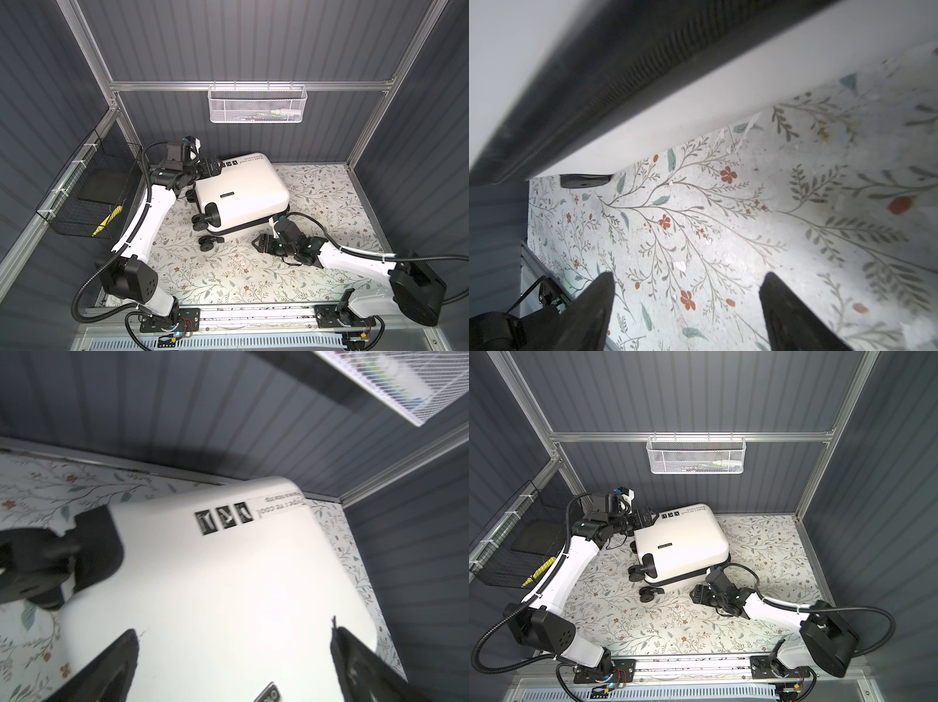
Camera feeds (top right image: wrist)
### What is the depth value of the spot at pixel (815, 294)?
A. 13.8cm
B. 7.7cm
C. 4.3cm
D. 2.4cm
A

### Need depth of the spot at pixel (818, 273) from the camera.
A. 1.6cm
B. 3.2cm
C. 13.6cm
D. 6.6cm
C

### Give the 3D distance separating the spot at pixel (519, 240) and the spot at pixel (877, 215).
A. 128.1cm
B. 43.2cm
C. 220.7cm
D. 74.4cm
D

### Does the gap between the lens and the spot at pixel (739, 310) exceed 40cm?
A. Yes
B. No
B

